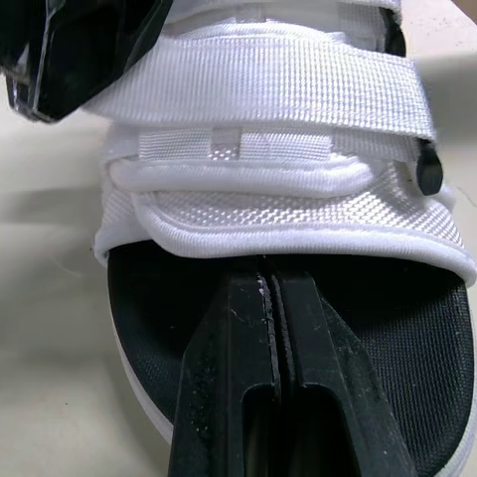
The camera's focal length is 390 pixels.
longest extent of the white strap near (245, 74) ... 0.072 m
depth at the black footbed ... 0.102 m
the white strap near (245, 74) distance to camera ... 0.091 m
